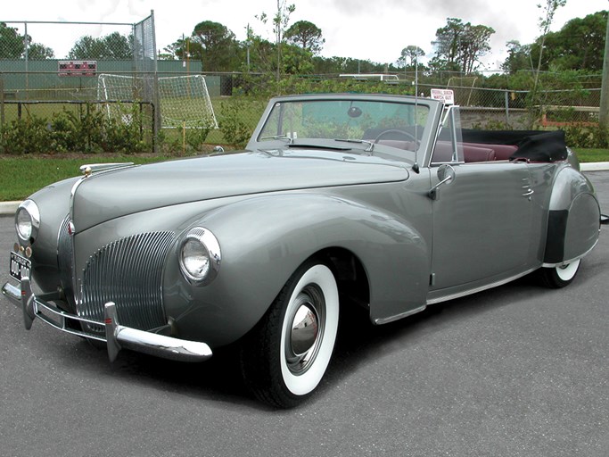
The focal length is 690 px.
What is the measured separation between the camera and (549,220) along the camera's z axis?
15.4ft

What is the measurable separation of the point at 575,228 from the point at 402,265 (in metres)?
1.98

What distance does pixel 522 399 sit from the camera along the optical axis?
10.2ft

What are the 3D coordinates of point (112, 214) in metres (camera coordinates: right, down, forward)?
(-0.85, -0.06, 3.05)

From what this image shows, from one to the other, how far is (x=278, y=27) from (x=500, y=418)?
1084 cm

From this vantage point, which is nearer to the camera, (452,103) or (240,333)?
(240,333)

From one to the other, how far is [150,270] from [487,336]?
6.70ft

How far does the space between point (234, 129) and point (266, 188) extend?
10.3 metres

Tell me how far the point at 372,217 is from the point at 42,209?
1682mm

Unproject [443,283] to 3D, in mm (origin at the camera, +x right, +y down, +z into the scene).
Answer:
(791, 312, 3910)

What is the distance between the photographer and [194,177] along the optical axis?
3281 millimetres

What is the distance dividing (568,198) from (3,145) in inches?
395

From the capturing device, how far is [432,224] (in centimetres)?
378

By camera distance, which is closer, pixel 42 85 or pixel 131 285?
pixel 131 285

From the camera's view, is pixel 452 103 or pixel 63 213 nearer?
pixel 63 213

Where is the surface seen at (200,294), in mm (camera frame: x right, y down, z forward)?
(-413, 263, 2723)

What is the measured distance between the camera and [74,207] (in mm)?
3098

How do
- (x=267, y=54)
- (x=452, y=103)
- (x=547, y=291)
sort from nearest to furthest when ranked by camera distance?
(x=452, y=103), (x=547, y=291), (x=267, y=54)

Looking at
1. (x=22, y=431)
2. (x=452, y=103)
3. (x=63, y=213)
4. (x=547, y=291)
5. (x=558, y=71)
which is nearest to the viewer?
(x=22, y=431)

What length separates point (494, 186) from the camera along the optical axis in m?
4.23

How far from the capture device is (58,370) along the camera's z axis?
329cm

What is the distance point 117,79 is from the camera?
1431 centimetres

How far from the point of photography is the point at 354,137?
4.17 m
